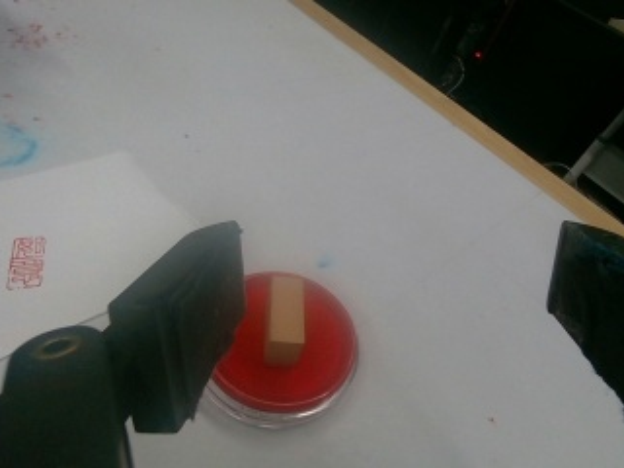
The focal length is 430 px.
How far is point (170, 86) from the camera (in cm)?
34.5
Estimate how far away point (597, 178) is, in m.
1.562
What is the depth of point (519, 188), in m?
0.419
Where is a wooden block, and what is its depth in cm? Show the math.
Position in the image: (285, 307)
Opposite edges: (285, 277), (285, 365)
Size in the image = 365 - 277 = 88 px
Physical size ≈ 4.0 cm
Depth = focal length * physical size / size in the image = 430 * 4.0 / 88 = 19.5 cm
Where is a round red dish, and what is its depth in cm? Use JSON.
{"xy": [277, 394], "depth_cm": 18.4}
